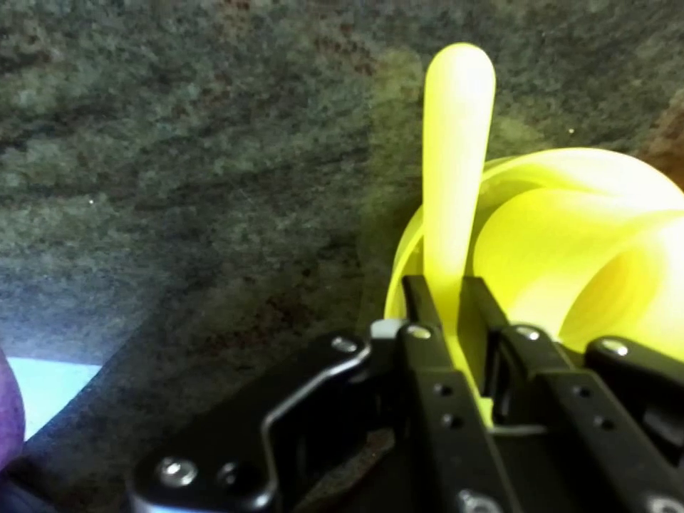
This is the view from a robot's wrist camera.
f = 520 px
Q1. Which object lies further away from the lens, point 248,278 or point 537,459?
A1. Point 248,278

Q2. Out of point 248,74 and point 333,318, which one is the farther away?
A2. Point 333,318

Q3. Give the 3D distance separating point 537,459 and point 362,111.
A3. 14.9 centimeters

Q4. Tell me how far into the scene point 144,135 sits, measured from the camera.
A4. 20.0 centimeters

